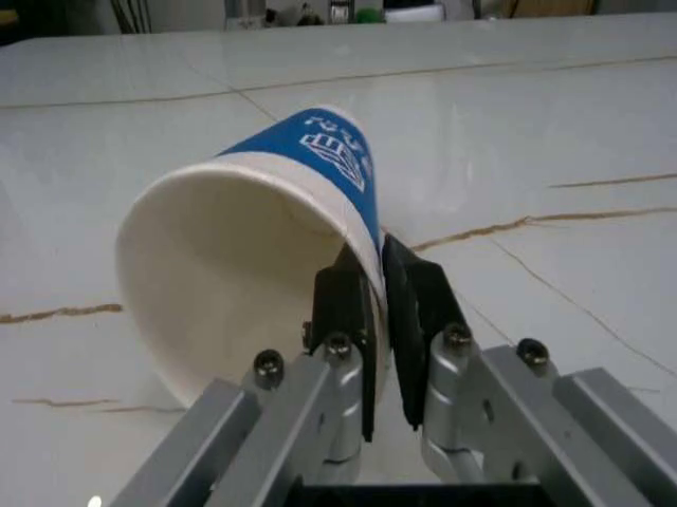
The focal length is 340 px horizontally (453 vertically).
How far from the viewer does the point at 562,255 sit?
0.650ft

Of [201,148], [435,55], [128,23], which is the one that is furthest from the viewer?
[128,23]

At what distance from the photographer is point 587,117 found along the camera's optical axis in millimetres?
312

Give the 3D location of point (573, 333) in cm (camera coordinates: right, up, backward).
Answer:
(11.4, -2.9, -16.2)

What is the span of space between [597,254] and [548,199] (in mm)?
48

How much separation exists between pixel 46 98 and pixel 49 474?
497 mm

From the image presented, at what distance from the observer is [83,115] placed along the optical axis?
41.5 cm

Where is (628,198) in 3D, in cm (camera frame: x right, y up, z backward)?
(19.8, 2.7, -22.9)

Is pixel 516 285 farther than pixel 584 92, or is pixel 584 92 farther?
pixel 584 92

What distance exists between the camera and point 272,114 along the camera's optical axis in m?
0.370

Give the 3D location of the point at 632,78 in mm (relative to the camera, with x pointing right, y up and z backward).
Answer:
(319, 140, -367)

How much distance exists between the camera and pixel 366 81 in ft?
1.371

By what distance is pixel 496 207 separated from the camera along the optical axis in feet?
0.762

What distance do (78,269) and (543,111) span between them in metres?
0.399

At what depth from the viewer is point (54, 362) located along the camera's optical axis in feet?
0.567

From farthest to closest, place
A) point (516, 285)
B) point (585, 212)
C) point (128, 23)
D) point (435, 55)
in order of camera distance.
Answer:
point (128, 23) > point (435, 55) > point (585, 212) > point (516, 285)

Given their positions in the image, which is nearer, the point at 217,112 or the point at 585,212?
the point at 585,212

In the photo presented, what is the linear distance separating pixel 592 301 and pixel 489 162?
123mm

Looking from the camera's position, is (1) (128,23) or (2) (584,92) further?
(1) (128,23)

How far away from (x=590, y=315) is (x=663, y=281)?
4.9cm

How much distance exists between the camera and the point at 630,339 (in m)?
0.158

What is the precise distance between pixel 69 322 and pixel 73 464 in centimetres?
7.6

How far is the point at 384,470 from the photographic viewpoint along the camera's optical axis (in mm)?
127
